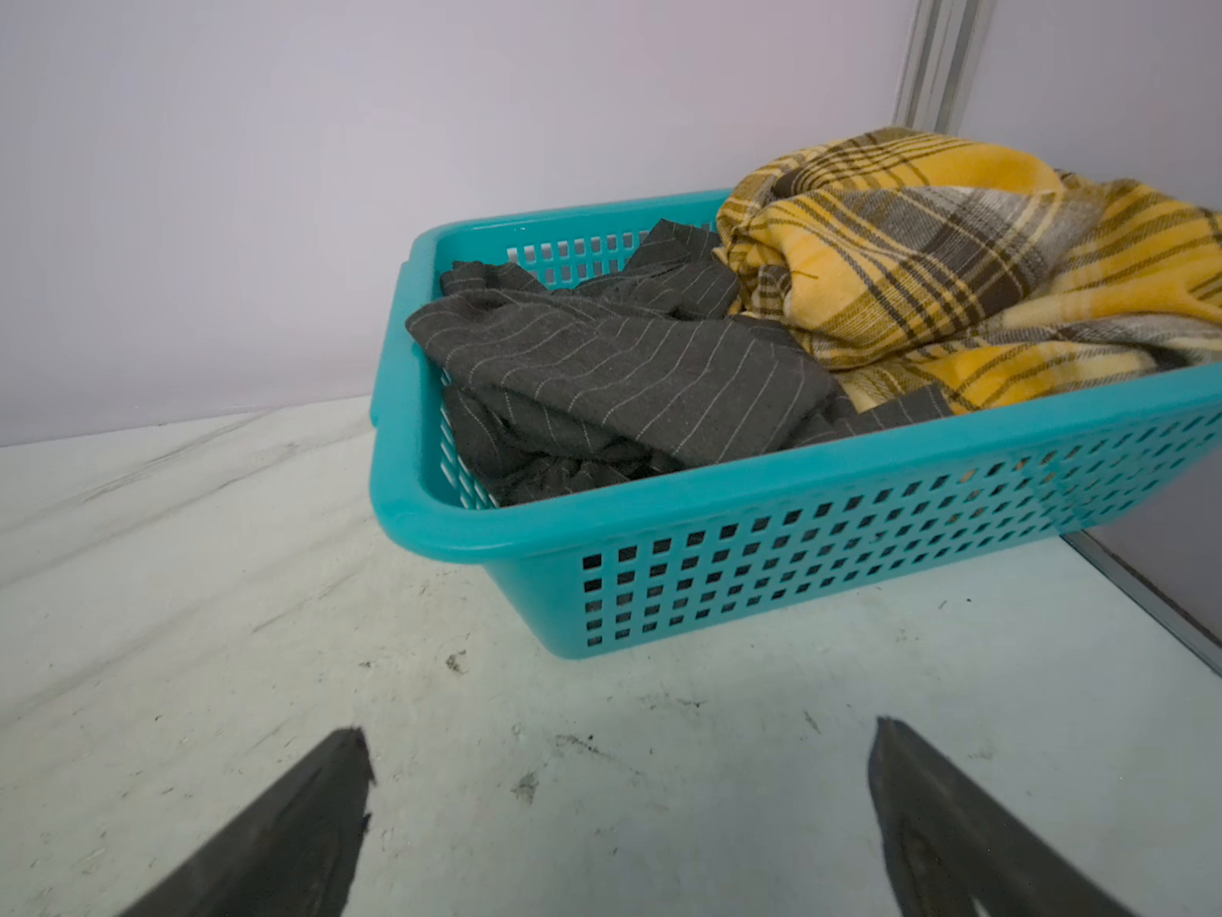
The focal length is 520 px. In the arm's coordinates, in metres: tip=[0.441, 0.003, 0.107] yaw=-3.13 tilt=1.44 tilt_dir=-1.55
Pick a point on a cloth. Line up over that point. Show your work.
Cloth: at (942, 263)
Where the gripper would land: below the picture
Gap right in the picture ≈ 0.150 m
Gap up in the picture ≈ 0.183 m
Picture right, in the arm's axes = (cos(yaw), sin(yaw)) = (cos(-3.13), sin(-3.13)) = (-1.000, -0.012)
Picture up, in the arm's axes = (-sin(yaw), cos(yaw)) = (0.012, -1.000)
Move = gap right * picture right + gap up * picture up = 0.150 * (-1.000, -0.012) + 0.183 * (0.012, -1.000) = (-0.148, -0.185) m
New position = tip + move = (0.441, 0.003) + (-0.148, -0.185) = (0.293, -0.182) m
Length of the move = sqrt((-0.148)^2 + (-0.185)^2) = 0.237 m
Lined up to begin with (within 0.02 m)? 0.237 >= 0.02, so no
